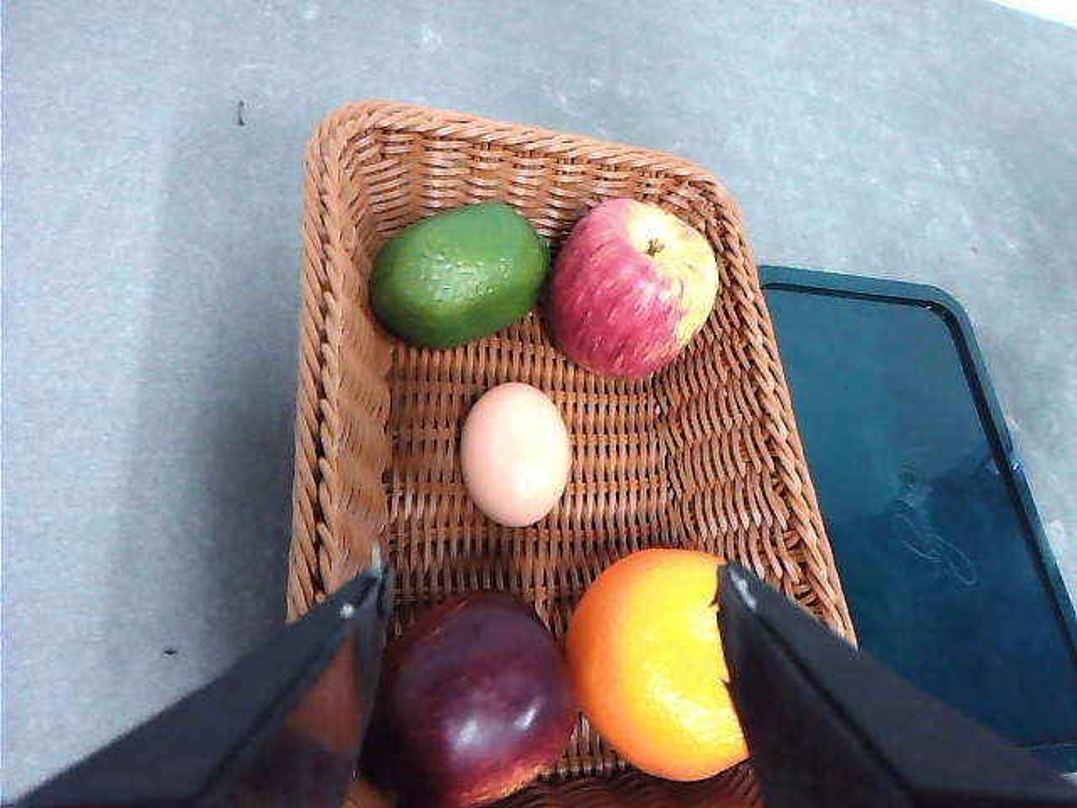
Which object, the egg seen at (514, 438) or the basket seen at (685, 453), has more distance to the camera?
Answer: The basket.
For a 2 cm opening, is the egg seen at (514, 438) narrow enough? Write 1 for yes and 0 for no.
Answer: 0
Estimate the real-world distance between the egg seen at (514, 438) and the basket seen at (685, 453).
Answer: 9.3 cm.
